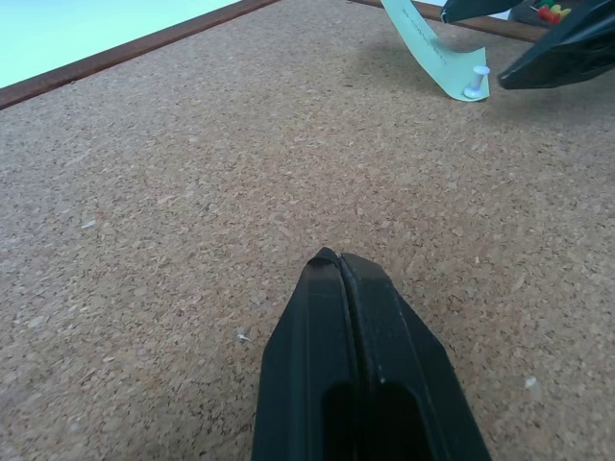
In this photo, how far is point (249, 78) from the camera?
7.46 inches

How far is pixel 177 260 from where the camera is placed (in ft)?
0.37

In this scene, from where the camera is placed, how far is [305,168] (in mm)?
139

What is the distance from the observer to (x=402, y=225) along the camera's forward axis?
11.9 centimetres

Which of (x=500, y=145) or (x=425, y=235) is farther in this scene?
(x=500, y=145)

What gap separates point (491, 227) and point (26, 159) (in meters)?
0.18

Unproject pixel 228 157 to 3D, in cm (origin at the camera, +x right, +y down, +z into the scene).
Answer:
(-3.1, -3.0, 14.6)

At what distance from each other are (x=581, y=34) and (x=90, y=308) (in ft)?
0.59

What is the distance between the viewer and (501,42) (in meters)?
0.21

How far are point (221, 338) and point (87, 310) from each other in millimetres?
39

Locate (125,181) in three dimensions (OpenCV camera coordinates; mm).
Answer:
(-67, -20, 139)

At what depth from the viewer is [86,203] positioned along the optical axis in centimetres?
13.1

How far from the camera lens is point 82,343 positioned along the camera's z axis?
3.76 inches

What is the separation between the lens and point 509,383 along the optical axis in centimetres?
8.5

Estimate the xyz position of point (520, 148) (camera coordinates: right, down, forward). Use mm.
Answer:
(82, -33, 143)

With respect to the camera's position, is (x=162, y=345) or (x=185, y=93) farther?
(x=185, y=93)

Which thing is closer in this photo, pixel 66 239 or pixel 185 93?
pixel 66 239

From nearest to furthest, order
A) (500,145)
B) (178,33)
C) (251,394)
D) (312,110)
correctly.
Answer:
(251,394)
(500,145)
(312,110)
(178,33)

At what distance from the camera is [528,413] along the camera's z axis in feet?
0.27

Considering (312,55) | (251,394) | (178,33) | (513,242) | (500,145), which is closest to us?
(251,394)

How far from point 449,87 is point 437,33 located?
7.2cm

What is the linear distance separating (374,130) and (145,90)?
116mm

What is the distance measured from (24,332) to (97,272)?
23 millimetres
